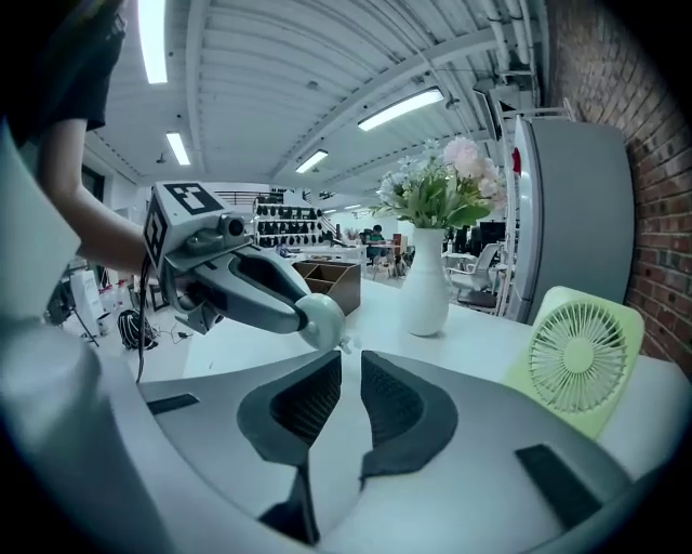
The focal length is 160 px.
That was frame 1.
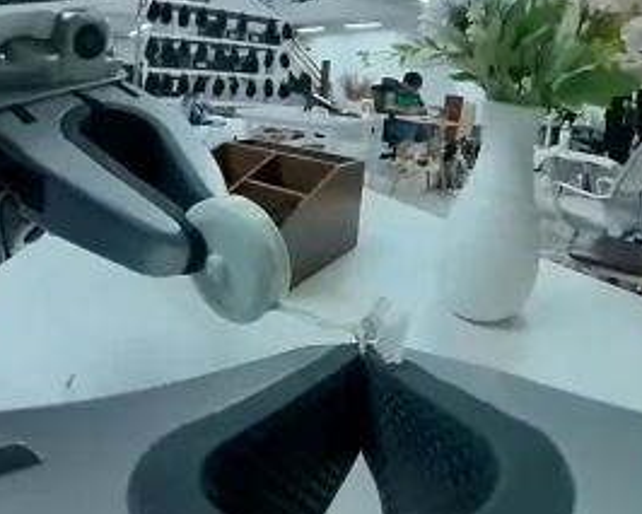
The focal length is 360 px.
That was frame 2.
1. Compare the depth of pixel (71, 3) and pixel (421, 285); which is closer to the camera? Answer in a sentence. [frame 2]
Checking pixel (71, 3) against pixel (421, 285), the one with less depth is pixel (71, 3).
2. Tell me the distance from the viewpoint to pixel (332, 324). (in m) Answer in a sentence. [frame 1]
The distance between the lens and pixel (332, 324) is 0.12 m.
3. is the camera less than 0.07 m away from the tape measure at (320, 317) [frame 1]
no
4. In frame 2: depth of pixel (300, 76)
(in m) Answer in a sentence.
In camera coordinates, pixel (300, 76) has a depth of 4.89 m.
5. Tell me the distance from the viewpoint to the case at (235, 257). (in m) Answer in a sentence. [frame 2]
The range from the camera to the case at (235, 257) is 0.13 m.
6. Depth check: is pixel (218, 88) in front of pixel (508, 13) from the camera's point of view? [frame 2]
no
